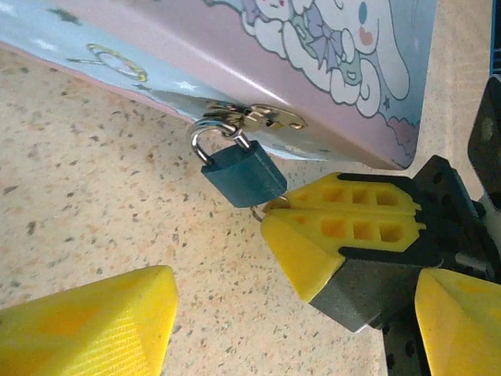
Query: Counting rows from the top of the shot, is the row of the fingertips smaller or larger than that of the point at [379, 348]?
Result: The row number is smaller for the fingertips.
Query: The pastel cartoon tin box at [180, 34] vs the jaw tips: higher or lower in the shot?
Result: The pastel cartoon tin box at [180, 34] is higher in the shot.
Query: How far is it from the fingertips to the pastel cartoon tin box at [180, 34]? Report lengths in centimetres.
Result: approx 6.7 centimetres
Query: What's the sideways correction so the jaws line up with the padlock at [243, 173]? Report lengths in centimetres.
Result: 1.9 centimetres to the left, roughly.
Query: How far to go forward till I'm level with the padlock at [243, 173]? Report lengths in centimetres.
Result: I'd say 4.4 centimetres.
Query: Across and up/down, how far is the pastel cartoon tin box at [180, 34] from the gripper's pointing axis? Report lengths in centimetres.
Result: The gripper should go 2.5 centimetres to the left and 6.1 centimetres up.
